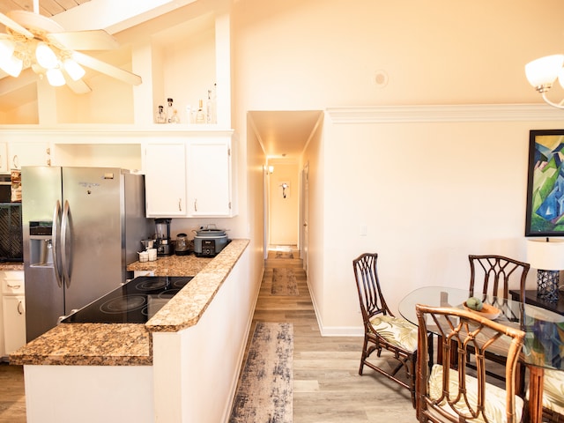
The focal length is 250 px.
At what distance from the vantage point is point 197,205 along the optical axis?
103 inches

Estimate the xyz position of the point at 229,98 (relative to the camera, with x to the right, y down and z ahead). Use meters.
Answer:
(-0.54, -1.17, 2.60)

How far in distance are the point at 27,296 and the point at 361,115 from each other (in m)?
3.60

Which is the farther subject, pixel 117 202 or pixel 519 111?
pixel 519 111

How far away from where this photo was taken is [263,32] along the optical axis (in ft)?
9.13

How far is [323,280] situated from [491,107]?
2611 mm

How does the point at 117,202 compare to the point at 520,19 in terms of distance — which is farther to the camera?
the point at 520,19

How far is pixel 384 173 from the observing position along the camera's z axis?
2807 mm

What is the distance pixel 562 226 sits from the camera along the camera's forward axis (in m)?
2.77

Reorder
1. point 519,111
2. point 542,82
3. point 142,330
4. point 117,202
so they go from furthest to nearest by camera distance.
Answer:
point 519,111 → point 117,202 → point 542,82 → point 142,330

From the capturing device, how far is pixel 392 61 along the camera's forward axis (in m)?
2.77

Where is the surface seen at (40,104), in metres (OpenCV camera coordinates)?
(-2.48, -1.10, 2.57)

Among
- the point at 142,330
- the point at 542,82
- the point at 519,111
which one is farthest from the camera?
the point at 519,111

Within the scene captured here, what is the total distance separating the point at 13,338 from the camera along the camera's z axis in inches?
91.4

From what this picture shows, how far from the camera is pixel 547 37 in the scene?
2.72 m

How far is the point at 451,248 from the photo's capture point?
112 inches

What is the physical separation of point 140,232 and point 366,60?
3021 millimetres

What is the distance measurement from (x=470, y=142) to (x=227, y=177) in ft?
8.75

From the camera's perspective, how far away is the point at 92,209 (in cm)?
218

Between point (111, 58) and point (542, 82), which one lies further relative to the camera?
point (111, 58)

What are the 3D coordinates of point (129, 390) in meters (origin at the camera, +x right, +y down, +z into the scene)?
(-0.66, 0.77, 1.08)

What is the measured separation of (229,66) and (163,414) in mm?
2790

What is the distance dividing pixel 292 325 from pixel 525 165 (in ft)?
10.6
